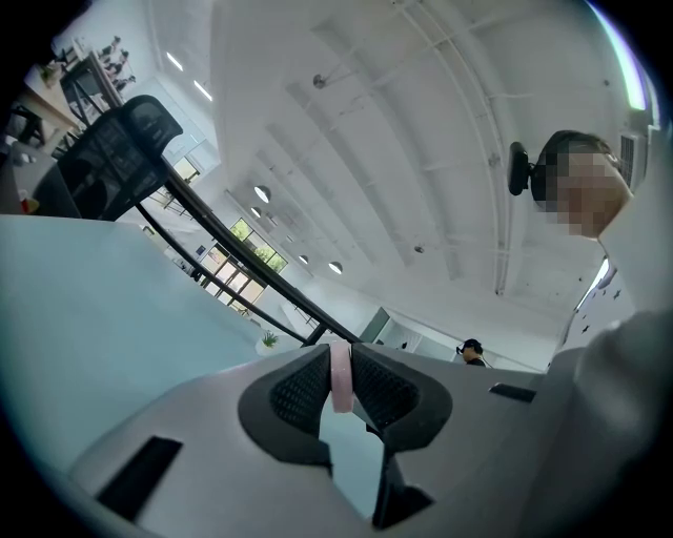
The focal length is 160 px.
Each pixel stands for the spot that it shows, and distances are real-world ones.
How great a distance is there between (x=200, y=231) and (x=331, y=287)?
6.278 metres

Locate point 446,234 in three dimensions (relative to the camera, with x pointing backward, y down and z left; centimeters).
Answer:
(-282.8, -63.8, -221.9)

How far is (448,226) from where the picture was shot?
2657mm

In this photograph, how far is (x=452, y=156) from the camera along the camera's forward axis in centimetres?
167.4

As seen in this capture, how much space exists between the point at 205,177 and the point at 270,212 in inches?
113.82

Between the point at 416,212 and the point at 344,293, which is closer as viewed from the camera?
the point at 416,212

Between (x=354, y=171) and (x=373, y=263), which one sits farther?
(x=373, y=263)

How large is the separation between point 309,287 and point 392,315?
4.142 meters

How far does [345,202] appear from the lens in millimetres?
4205

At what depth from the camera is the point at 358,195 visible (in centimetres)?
371.1

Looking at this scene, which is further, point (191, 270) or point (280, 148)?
point (191, 270)

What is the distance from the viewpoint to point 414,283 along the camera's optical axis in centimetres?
458.7

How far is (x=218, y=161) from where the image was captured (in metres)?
3.596

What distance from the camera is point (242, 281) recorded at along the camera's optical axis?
6727mm

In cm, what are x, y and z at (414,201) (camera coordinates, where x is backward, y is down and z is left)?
(-283.3, -128.8, -153.7)

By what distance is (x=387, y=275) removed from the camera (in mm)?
5406

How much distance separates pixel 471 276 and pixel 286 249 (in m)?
6.633

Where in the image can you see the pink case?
(342, 377)
